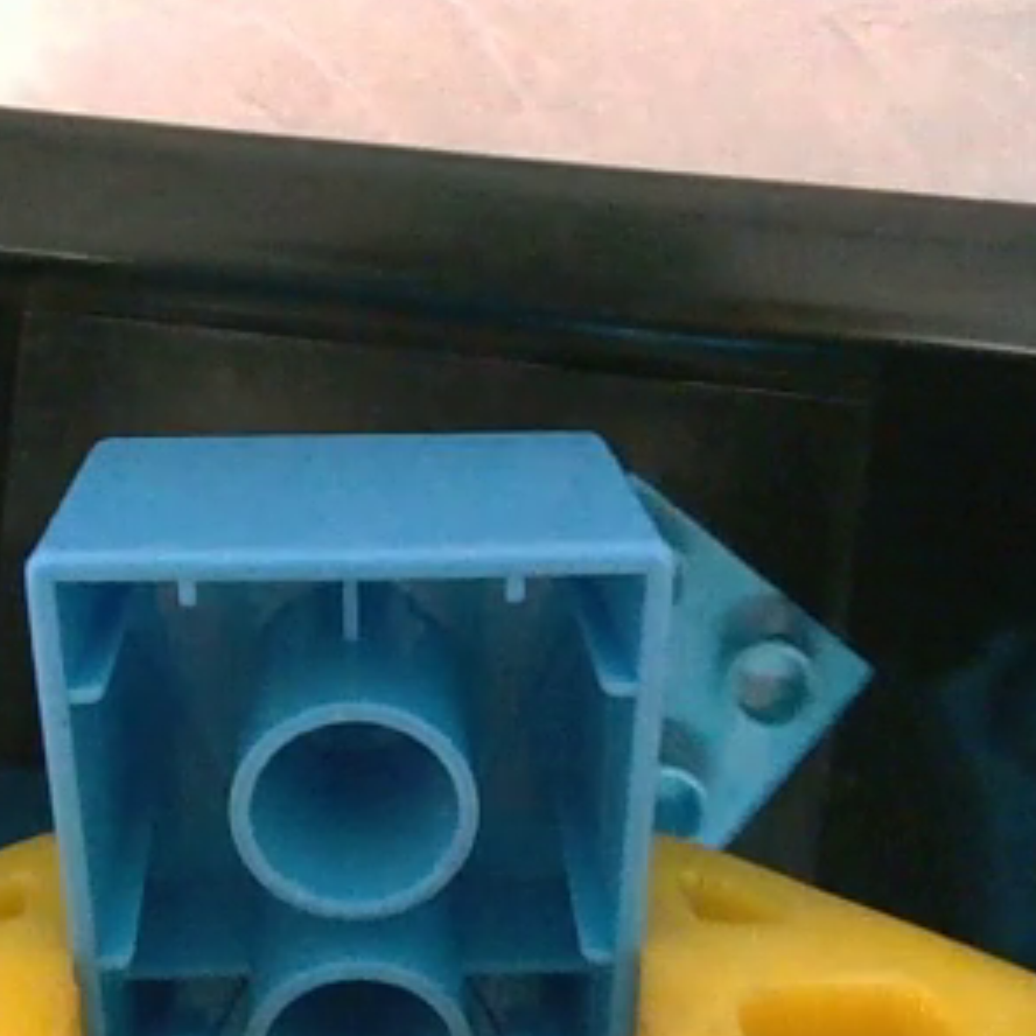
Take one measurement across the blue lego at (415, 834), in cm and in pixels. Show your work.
Real span ~ 3.0 cm
Endpoints: (61, 834), (645, 834)
Span in pixels = 645 - 61 = 584 px
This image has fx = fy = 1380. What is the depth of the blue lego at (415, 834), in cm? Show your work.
Depth = focal length * real span / span in pixels = 1380 * 3.0 / 584 = 7.1 cm
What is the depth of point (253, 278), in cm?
8.5
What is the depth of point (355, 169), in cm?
8.4
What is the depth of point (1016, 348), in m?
0.082
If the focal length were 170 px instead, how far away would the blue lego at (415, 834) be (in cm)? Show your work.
Depth = focal length * real span / span in pixels = 170 * 3.0 / 584 = 0.9 cm
